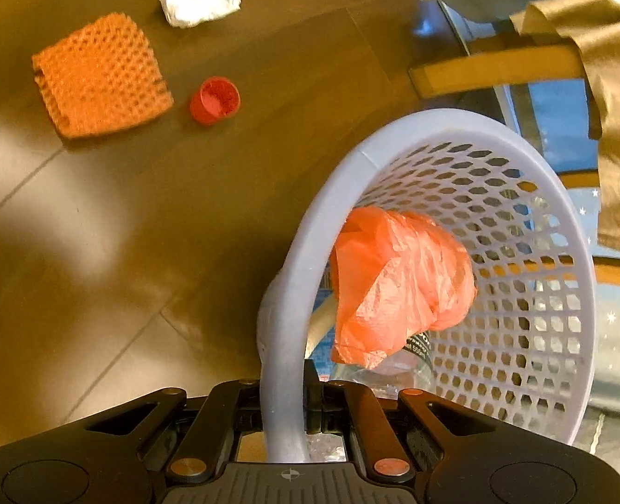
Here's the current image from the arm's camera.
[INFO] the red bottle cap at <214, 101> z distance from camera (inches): 10.4
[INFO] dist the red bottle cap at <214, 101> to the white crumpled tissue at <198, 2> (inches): 3.6
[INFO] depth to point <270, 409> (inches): 3.6
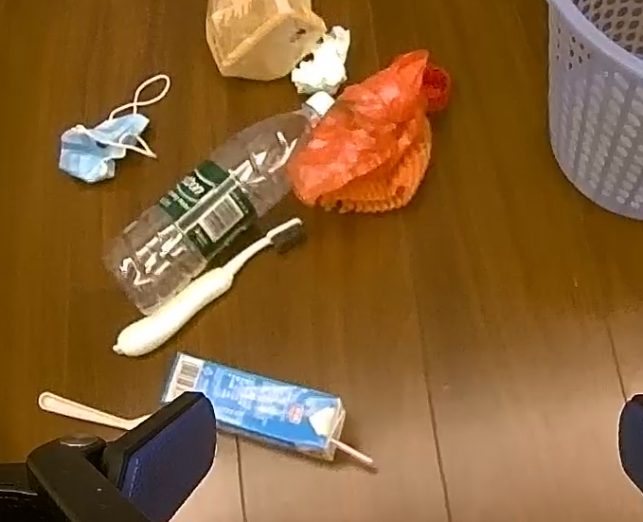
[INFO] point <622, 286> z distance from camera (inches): 21.1
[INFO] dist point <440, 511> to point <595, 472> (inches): 4.6
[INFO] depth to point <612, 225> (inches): 22.0
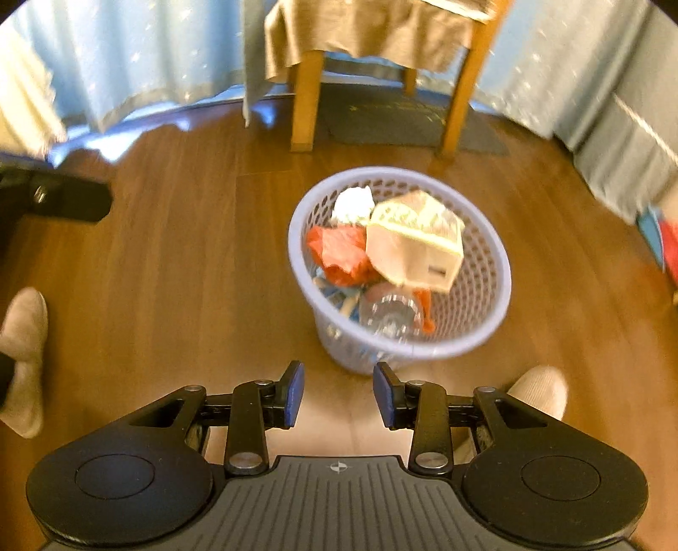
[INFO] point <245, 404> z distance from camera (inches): 3.2
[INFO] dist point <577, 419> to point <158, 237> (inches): 36.8
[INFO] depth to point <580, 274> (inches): 27.4
